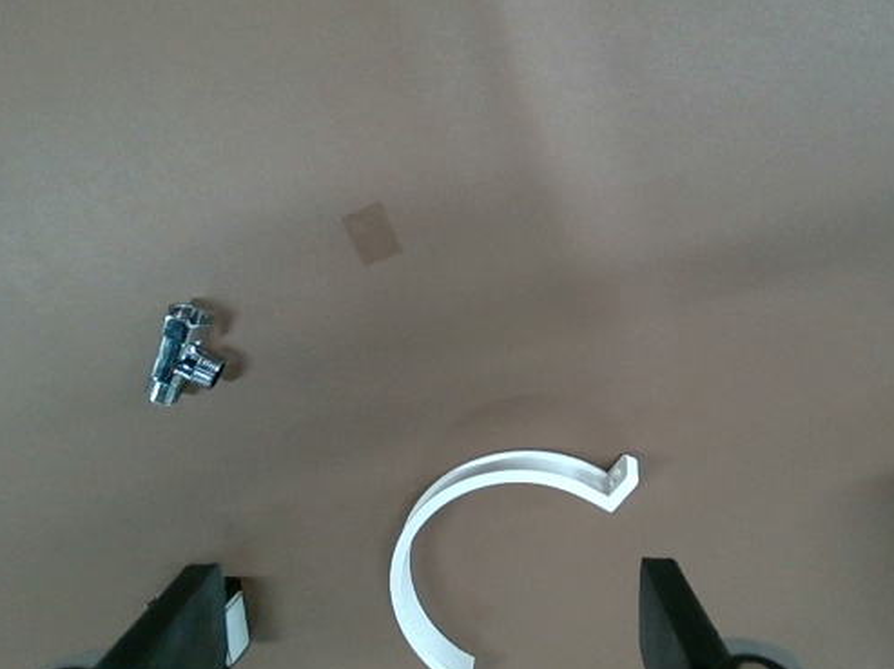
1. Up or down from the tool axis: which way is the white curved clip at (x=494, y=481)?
down
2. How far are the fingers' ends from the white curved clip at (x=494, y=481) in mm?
236
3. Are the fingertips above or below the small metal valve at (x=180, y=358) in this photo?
below
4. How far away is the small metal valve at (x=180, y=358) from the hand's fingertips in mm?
288
